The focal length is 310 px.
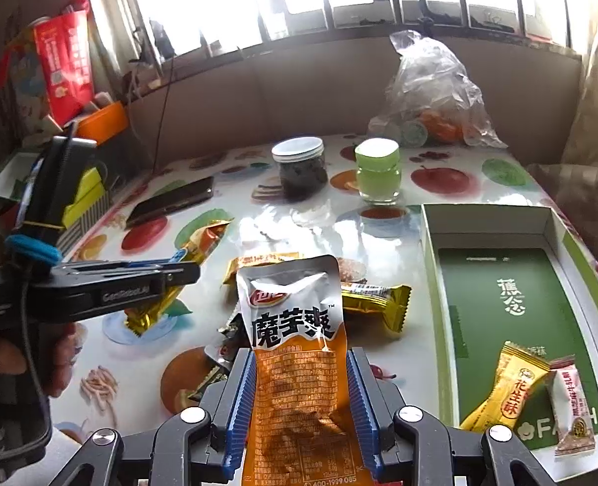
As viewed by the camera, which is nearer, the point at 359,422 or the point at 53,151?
the point at 359,422

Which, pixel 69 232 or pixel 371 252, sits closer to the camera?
pixel 371 252

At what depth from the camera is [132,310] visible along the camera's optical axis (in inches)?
7.71

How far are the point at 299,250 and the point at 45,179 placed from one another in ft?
0.784

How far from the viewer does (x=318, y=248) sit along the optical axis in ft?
1.006

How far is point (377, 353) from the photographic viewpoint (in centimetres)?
19.9

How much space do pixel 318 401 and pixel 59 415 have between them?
276mm

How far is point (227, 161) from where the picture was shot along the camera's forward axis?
1.932 ft

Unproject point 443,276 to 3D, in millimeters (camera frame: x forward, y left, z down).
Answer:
(237, -122, 26)

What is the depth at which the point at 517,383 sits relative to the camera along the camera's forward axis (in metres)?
0.132

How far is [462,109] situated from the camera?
381 millimetres

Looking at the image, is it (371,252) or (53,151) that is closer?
(53,151)

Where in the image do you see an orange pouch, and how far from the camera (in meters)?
(299, 386), 0.110 meters

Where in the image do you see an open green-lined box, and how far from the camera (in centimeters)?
[512, 296], 20.3 centimeters

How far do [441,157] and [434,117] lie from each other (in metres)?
0.075

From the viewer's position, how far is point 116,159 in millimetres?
647

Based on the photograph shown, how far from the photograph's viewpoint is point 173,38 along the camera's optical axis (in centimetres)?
57.1

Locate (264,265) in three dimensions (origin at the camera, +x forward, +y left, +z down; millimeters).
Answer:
(157, 18, 12)

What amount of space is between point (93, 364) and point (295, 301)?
0.246 m
